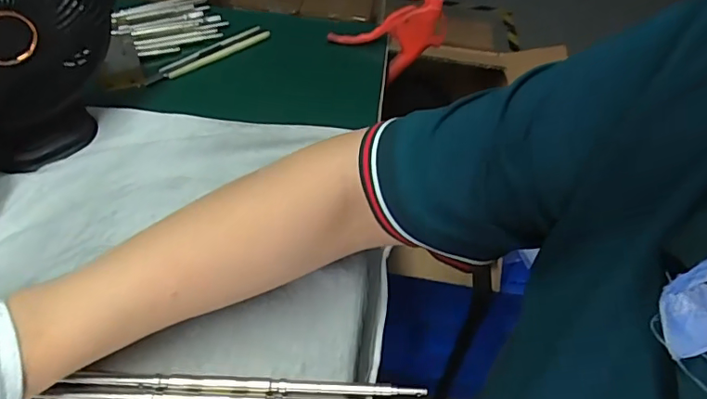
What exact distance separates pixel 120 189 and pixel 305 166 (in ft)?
0.644

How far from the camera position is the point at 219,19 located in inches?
23.64

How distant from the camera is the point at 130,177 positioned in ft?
1.382

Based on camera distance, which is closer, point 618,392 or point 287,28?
point 618,392

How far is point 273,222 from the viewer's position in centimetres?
29.2

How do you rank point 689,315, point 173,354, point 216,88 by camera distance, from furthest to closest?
point 216,88, point 173,354, point 689,315

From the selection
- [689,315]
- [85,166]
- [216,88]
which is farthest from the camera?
[216,88]

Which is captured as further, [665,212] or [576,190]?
[576,190]

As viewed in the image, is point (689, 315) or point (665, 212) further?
point (665, 212)

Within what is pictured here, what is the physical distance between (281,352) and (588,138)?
22.2 cm

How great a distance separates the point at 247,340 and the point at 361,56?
0.353 meters

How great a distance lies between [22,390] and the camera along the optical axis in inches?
10.52

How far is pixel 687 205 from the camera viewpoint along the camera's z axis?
190 mm

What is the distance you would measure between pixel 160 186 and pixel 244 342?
15.6 centimetres

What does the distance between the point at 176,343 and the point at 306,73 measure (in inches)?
14.51

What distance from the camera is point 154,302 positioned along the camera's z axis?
0.291 metres

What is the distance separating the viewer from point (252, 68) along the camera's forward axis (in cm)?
56.6

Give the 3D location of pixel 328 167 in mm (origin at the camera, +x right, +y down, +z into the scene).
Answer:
(-14, -18, 297)

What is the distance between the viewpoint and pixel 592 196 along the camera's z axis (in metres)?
0.226

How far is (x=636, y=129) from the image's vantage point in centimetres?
21.0

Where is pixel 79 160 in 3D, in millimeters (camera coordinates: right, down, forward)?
(-224, -32, 425)

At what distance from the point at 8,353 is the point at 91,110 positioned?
11.12 inches

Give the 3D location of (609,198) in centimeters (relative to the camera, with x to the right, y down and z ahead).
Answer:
(10.7, -0.1, 21.9)
